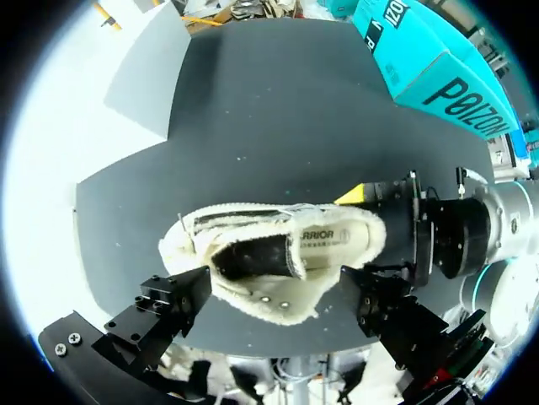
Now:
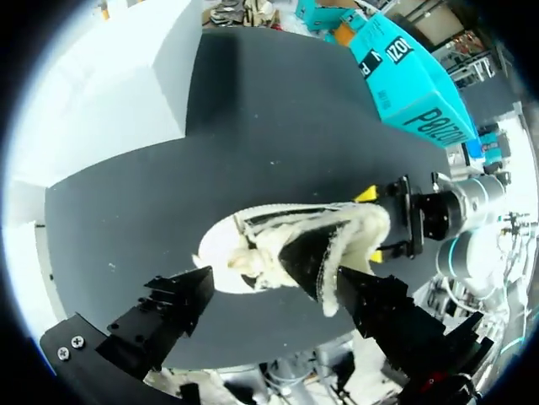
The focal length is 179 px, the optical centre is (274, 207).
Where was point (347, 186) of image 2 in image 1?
[333, 182]
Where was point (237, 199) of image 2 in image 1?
[202, 196]
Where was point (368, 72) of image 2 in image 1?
[373, 45]
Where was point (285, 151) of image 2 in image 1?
[254, 144]
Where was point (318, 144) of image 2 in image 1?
[297, 133]
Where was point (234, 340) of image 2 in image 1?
[200, 326]
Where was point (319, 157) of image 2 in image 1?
[296, 148]
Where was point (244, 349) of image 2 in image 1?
[210, 337]
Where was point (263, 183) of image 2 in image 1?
[228, 180]
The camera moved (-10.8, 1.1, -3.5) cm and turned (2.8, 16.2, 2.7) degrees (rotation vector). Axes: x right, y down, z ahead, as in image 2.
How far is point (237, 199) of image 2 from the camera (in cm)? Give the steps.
In image 1: (202, 196)
Lens distortion: small
With the camera's turn undone = (202, 196) rotated by (-2.8, -16.2, -2.7) degrees = (133, 209)
Parallax in x = 133 - 237 = -104 px
Pixels from centre = 133 - 274 = -141 px
Depth = (focal length * move right - pixels from centre * move ahead) / parallax = (179 * (-10.8) - (-141) * (-3.5)) / (-104) = (-1933.2 - 493.5) / (-104) = -2426.7 / (-104) = 23.3 cm
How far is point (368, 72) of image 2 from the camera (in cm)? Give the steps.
In image 1: (373, 45)
Lens distortion: too large to triangulate
Estimated depth ~ 28.3 cm
